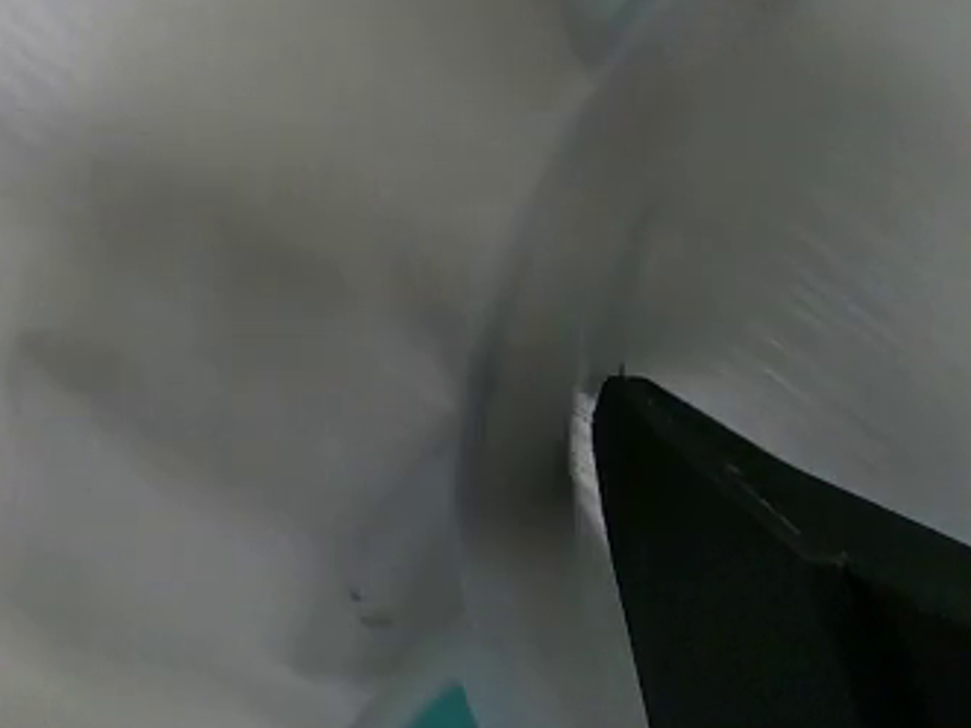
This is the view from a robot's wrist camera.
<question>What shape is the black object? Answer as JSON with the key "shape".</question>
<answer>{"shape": "tapered wedge"}</answer>
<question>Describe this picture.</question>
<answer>A blurry close-up shows a pale grey, shiny surface with a curved edge, a dark pointed gripper finger at the lower right, and a bit of teal at the bottom.</answer>
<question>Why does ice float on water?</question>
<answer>Ice floats because water expands as it freezes, making ice less dense than liquid water.</answer>
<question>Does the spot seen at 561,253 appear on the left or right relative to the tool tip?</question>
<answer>right</answer>
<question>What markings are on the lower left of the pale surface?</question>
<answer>There are a couple of small dark specks or smudges there.</answer>
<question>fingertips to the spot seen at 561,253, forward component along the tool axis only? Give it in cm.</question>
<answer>1.5</answer>
